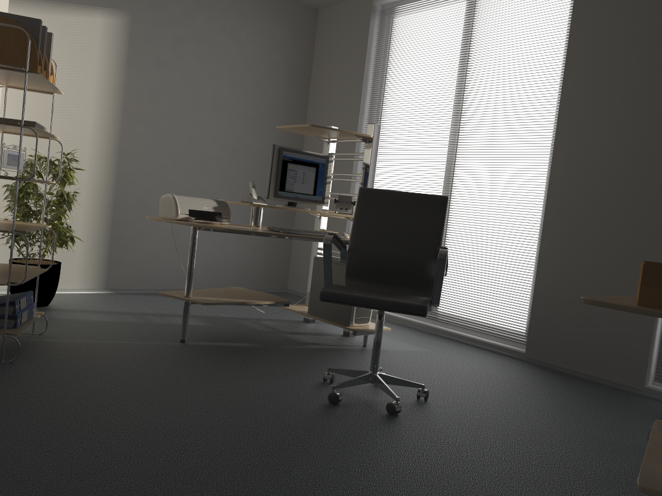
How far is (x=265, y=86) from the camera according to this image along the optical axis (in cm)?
568

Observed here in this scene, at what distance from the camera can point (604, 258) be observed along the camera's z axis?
371 centimetres

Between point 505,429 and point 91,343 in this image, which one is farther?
point 91,343

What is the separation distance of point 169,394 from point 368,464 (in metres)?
0.99

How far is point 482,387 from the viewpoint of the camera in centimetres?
327

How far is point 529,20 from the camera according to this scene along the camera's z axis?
429cm

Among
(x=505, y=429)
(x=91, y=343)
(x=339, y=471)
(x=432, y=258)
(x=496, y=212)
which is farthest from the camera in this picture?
(x=496, y=212)

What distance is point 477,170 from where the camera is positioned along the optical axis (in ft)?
15.4

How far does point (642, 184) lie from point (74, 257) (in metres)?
4.20

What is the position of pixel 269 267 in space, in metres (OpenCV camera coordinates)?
(-0.64, 0.21, 5.97)

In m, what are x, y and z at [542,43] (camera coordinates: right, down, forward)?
(1.59, -1.54, 4.31)

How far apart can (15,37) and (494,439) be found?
2.91 meters

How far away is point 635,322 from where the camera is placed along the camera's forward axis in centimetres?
356

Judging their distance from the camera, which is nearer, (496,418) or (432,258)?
(496,418)

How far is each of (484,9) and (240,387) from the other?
357 cm

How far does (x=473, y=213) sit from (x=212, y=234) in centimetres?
244

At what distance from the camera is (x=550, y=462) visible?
2280 mm

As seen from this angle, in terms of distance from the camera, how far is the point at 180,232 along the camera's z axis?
5.26 meters

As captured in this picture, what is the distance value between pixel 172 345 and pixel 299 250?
9.14ft

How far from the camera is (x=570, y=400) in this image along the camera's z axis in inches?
126

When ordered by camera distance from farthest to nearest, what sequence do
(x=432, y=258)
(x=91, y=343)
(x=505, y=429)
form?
(x=91, y=343), (x=432, y=258), (x=505, y=429)

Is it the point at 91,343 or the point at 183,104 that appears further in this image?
the point at 183,104

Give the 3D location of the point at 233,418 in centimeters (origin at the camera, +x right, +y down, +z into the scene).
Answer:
(-40, 70, 236)
